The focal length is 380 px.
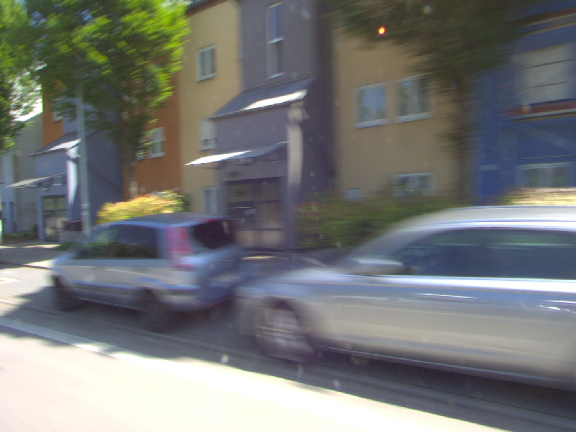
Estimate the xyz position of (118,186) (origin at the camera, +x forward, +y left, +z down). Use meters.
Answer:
(18.48, 8.20, -1.39)

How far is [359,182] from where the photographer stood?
12.2m

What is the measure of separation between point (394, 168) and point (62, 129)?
18.8 m

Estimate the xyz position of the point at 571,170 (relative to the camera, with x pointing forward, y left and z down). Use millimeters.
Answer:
(9378, -6825, -1060)

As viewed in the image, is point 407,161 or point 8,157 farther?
point 8,157

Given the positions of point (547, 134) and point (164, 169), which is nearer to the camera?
point (547, 134)

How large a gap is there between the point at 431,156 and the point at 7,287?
1124cm

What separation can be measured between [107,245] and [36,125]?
22.3 meters

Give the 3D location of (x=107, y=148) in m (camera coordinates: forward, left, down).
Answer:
(17.96, 8.49, -3.04)

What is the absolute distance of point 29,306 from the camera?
7072 millimetres

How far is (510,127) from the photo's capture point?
9.79 meters

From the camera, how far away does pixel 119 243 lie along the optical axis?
5680mm

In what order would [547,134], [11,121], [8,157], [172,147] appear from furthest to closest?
[8,157], [11,121], [172,147], [547,134]

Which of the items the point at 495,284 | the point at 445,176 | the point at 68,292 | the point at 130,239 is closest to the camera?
the point at 495,284

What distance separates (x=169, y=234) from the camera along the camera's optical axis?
5150 mm

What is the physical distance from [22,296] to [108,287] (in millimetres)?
3633

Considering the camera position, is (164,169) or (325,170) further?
(164,169)

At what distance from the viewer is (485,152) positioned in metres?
10.3

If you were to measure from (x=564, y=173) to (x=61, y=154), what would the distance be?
1825 cm

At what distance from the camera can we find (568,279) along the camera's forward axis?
2942 mm

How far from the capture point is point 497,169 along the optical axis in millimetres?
10194

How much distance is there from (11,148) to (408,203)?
24.0m

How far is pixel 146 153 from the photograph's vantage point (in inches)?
689
